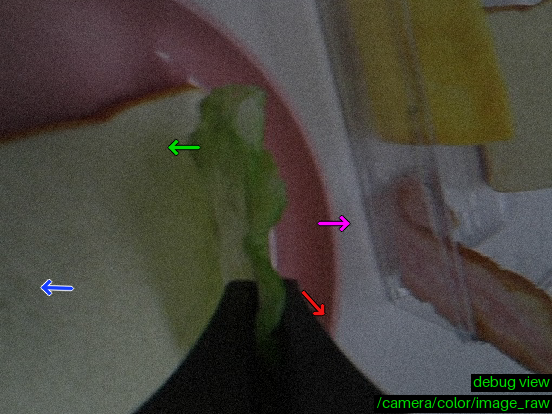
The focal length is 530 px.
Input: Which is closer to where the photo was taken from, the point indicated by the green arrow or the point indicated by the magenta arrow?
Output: the point indicated by the green arrow
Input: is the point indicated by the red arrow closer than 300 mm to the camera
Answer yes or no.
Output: yes
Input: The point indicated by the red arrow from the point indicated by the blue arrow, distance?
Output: They're about 112 mm apart.
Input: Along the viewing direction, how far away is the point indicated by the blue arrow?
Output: Roughly 156 mm from the viewpoint.
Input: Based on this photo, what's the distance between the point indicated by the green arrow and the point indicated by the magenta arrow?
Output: I'd say 124 mm.
